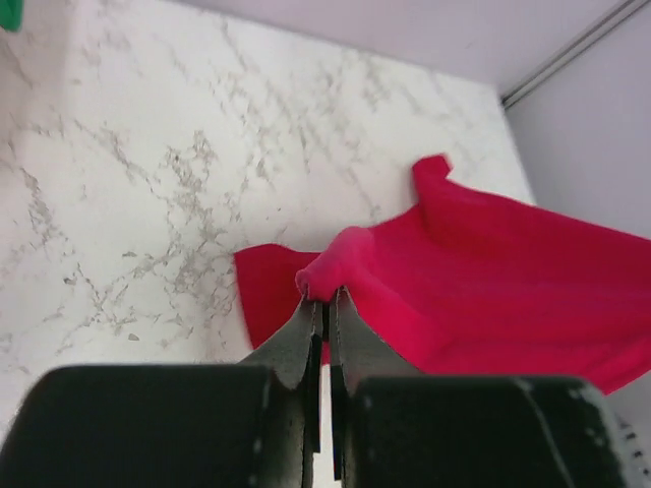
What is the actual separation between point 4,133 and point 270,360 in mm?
502

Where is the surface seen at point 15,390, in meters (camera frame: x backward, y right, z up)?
(-0.358, -0.286, -0.132)

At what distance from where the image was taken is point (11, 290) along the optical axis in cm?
38.1

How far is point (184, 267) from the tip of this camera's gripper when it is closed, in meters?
0.356

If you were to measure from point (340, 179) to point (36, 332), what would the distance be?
42.1 cm

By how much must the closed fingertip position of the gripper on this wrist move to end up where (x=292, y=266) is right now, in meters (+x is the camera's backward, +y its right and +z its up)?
(-0.347, -0.046, -0.008)

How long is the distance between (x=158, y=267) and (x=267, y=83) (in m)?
0.332

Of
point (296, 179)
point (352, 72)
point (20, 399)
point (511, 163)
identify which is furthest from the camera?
point (511, 163)

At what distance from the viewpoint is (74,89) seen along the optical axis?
1.551ft

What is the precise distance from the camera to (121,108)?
1.613 ft

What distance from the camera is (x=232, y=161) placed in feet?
1.763

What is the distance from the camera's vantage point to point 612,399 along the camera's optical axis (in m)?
0.749

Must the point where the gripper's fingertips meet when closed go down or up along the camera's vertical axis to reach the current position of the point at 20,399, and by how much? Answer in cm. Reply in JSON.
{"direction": "down", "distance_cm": 12.1}

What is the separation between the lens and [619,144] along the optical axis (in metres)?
0.741

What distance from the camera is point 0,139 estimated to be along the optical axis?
1.378ft

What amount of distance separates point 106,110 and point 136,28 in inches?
5.64

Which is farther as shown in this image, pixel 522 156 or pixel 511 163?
pixel 522 156

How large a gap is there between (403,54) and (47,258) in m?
0.680

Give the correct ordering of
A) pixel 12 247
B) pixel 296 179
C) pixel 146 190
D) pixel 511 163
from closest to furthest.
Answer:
1. pixel 12 247
2. pixel 146 190
3. pixel 296 179
4. pixel 511 163

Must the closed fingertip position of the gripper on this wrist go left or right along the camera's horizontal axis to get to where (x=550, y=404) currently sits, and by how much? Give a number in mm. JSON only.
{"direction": "right", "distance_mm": 20}

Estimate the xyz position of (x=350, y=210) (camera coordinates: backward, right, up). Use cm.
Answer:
(-60.0, 2.9, 5.2)

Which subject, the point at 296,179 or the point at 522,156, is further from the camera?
the point at 522,156

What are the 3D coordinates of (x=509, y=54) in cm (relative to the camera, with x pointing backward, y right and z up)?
(-81.2, 36.6, 39.4)

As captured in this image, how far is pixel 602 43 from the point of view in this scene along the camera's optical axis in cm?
76.6

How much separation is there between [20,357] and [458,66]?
859mm

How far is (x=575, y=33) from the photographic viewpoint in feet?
2.560

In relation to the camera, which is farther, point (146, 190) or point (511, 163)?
point (511, 163)
